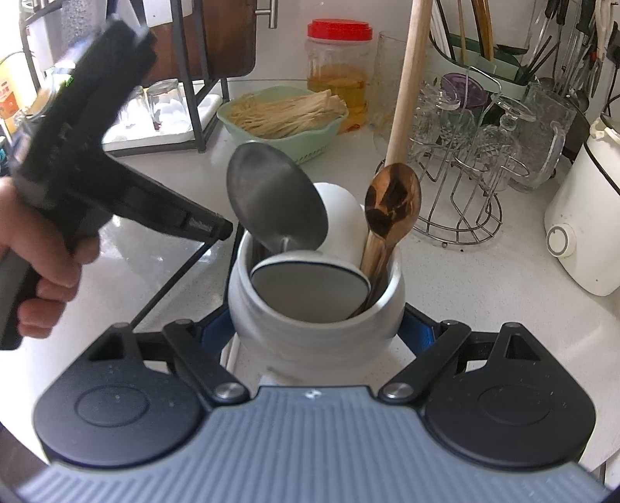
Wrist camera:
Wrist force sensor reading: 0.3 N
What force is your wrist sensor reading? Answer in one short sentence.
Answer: The wrist force sensor reads 0.3 N.
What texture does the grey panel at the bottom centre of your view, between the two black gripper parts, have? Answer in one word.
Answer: Ribbed
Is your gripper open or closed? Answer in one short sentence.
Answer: Your gripper is open, with its jaws wide apart.
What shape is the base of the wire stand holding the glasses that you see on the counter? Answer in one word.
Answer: Round
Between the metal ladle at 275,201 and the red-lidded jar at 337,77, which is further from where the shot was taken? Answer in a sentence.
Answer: Of the pair the red-lidded jar at 337,77 and the metal ladle at 275,201, the one farther out is the red-lidded jar.
